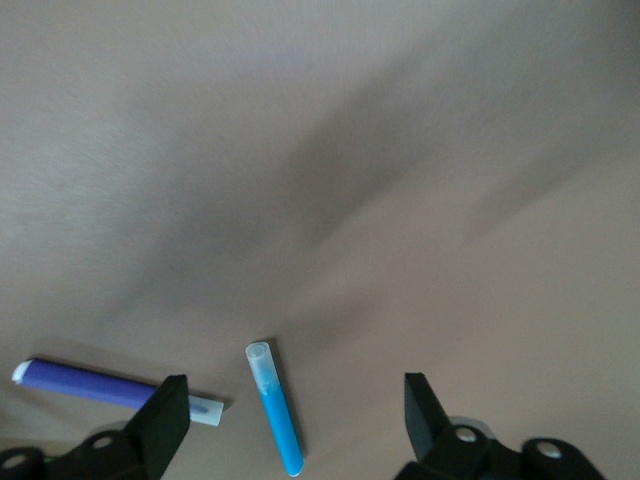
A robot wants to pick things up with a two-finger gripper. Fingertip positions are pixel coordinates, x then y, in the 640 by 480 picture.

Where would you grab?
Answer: [[177, 392], [238, 424]]

